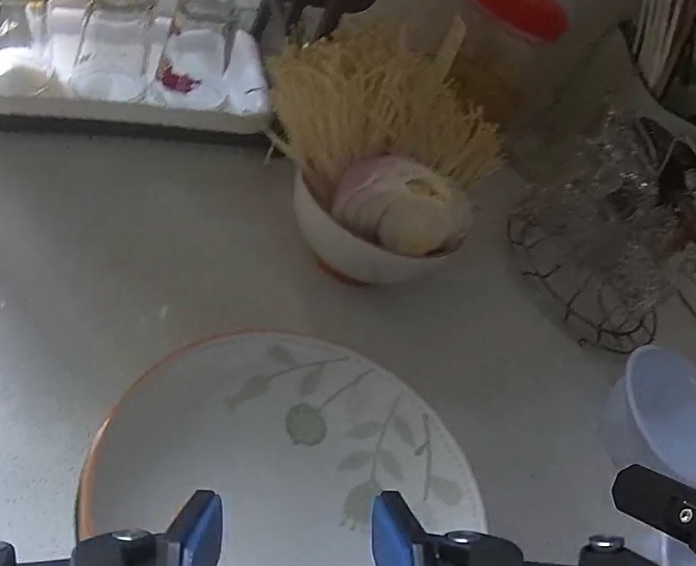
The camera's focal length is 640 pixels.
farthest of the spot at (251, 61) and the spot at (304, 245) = The spot at (251, 61)
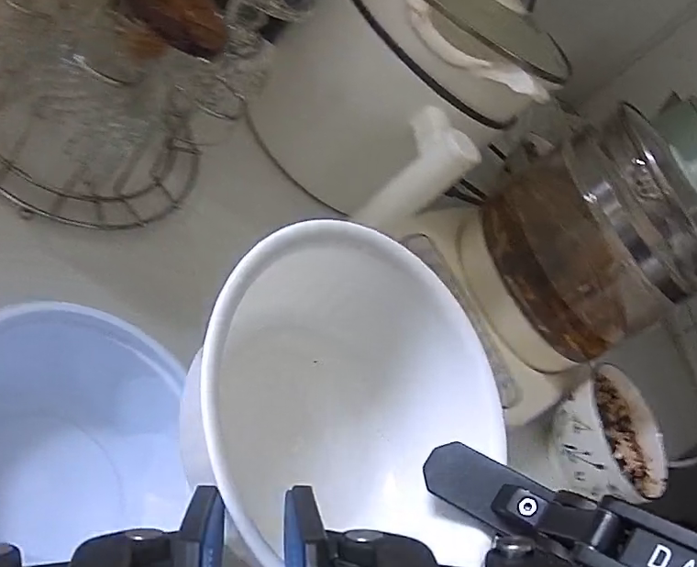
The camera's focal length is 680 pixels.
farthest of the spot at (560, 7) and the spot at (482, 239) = The spot at (560, 7)
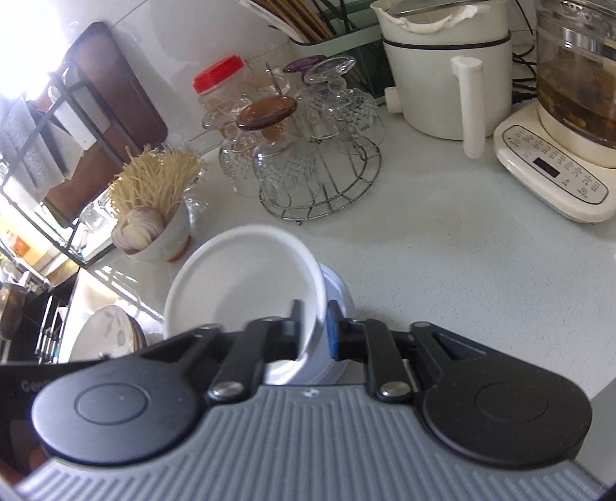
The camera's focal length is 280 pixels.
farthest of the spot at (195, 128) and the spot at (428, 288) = The spot at (195, 128)
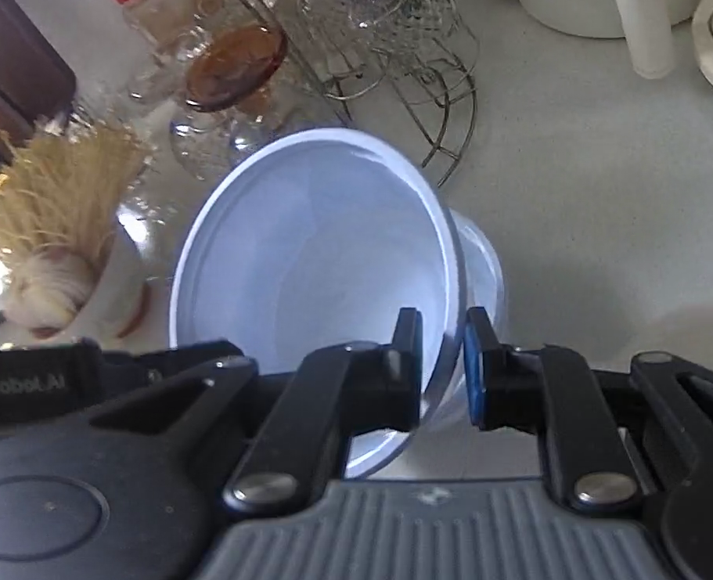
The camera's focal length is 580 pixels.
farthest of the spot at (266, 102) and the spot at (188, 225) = The spot at (188, 225)
